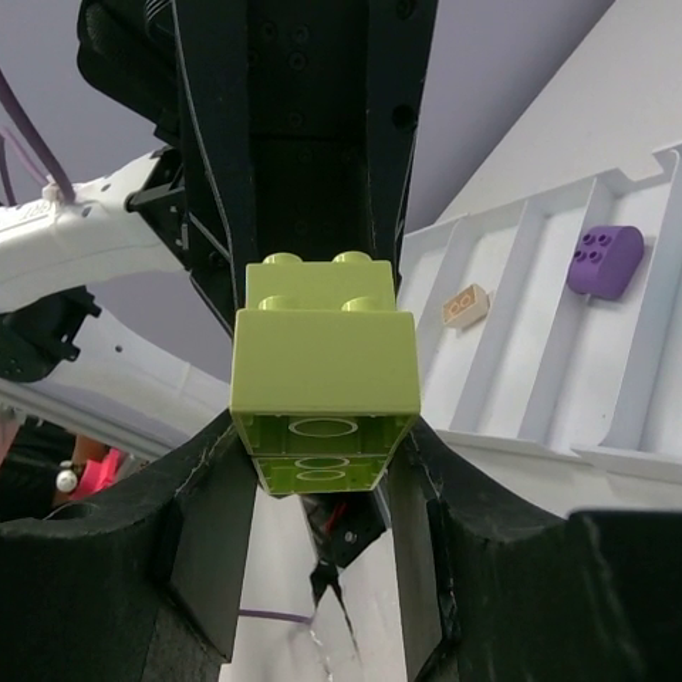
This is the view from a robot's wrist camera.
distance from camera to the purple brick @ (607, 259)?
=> Approximately 44.9 cm.
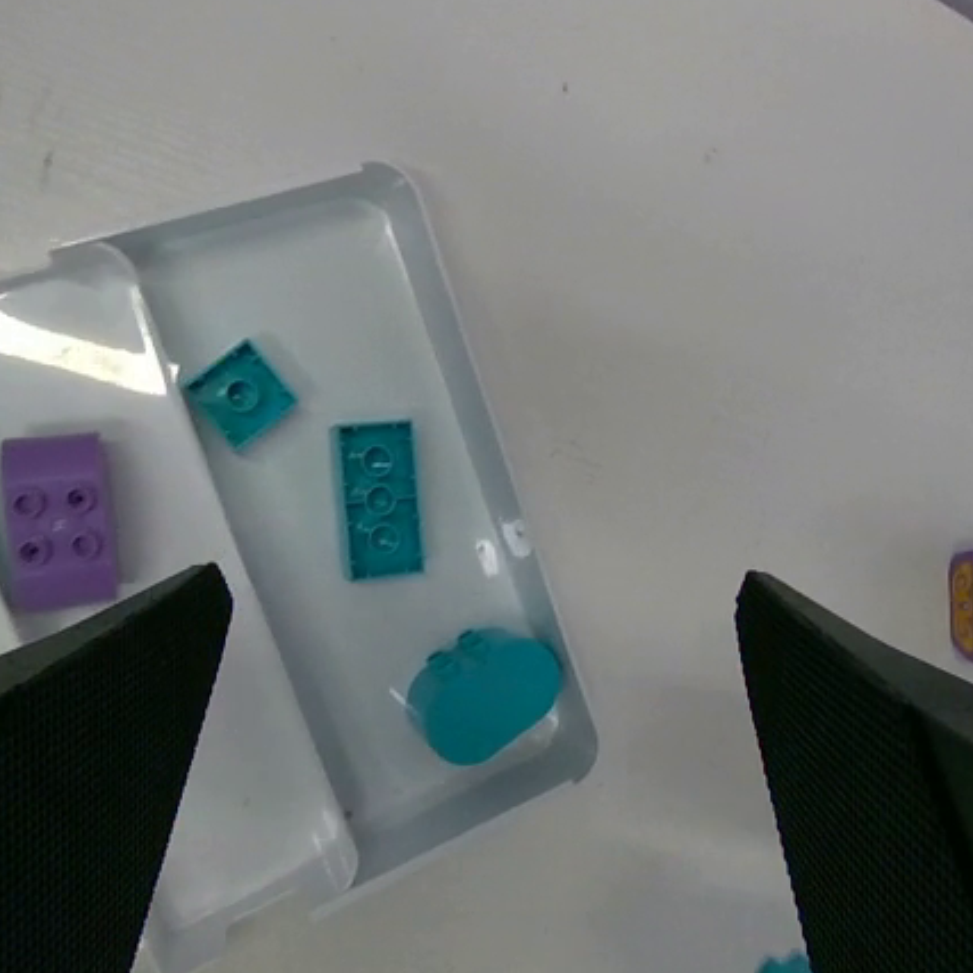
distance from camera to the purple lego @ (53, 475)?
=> Approximately 30.4 cm.
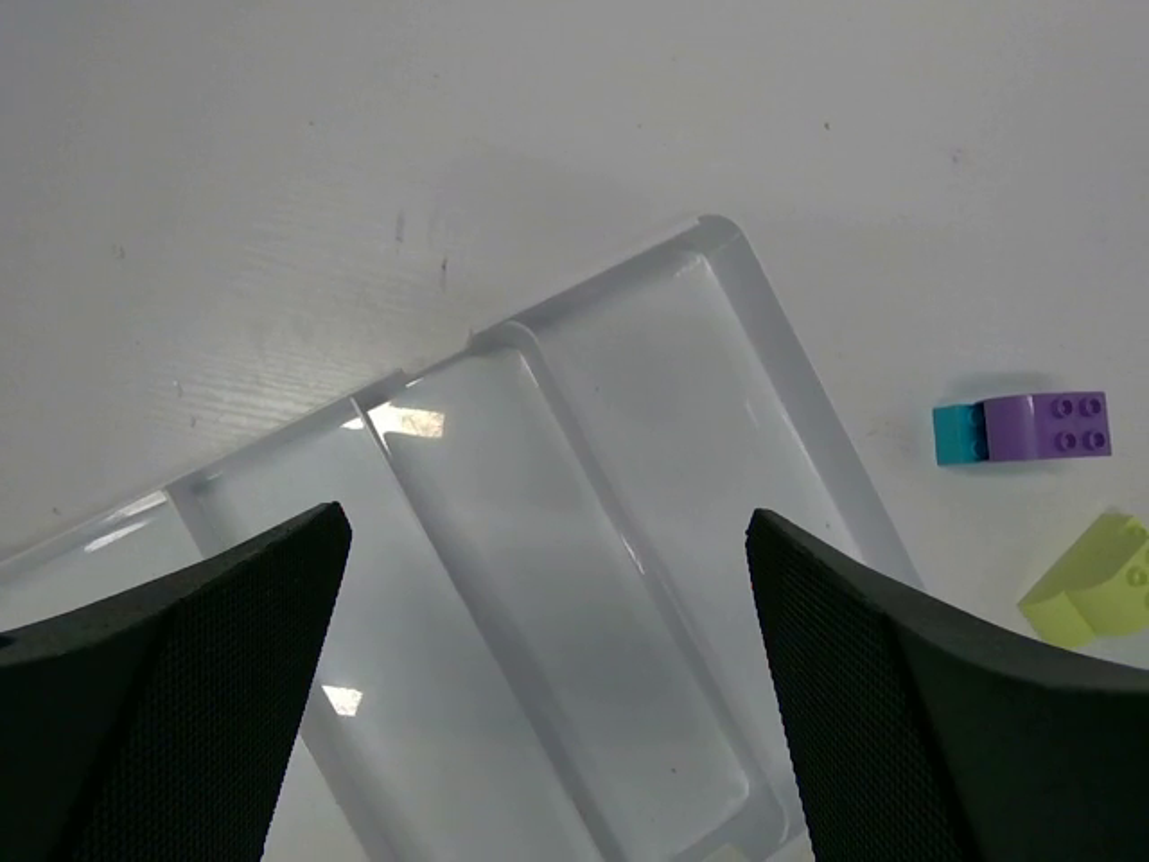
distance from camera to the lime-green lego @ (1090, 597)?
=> Approximately 35.9 cm.
